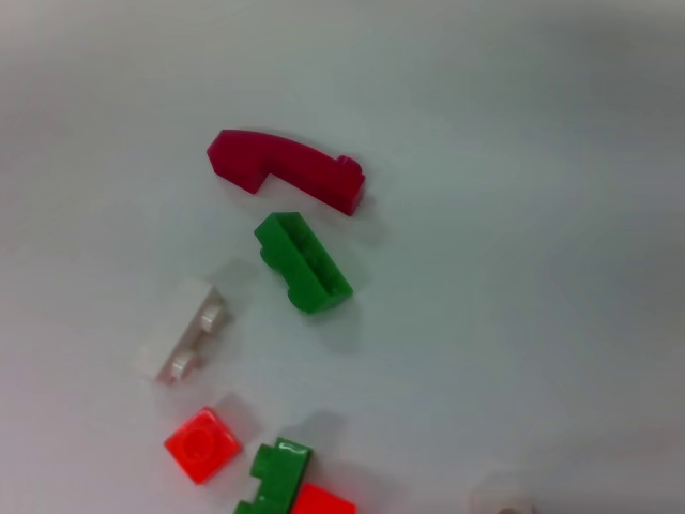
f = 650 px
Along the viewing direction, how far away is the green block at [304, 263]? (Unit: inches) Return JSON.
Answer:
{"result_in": 7.6}
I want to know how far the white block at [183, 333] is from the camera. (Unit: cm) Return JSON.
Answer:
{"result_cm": 18.6}
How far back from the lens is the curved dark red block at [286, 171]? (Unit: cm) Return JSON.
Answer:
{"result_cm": 20.7}
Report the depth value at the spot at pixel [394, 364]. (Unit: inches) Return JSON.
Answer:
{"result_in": 7.8}
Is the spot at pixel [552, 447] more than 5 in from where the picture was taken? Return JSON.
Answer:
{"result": true}
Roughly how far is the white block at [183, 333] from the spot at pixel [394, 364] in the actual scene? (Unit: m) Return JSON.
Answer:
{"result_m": 0.064}
